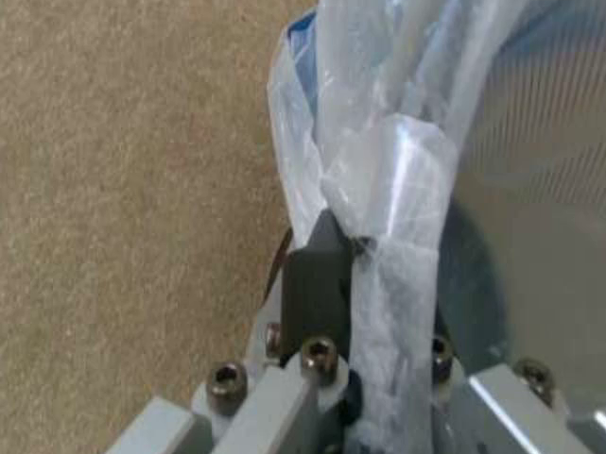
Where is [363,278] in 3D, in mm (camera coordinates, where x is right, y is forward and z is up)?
(14, 108, -9)

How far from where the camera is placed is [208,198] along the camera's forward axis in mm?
405

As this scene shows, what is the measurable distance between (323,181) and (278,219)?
0.293 m

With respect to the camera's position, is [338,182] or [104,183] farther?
[104,183]

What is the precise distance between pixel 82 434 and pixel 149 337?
73 mm

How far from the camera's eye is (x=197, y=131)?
1.339ft

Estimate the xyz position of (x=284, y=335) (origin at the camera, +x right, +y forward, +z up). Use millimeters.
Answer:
(-4, 108, -19)

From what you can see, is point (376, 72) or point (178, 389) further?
point (178, 389)

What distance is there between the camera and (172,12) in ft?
1.359

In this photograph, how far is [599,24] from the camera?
0.184 metres

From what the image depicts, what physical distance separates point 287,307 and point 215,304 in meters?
0.299

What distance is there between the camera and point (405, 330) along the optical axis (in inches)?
4.01

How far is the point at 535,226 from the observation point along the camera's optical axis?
247 millimetres

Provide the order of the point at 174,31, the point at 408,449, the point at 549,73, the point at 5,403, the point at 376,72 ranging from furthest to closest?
the point at 174,31 > the point at 5,403 > the point at 549,73 > the point at 376,72 > the point at 408,449

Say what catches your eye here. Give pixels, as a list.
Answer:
- bag [392,184]

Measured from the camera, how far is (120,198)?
0.379 m

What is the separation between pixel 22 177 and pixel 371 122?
33.8 cm

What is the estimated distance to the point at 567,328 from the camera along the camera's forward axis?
24.3cm
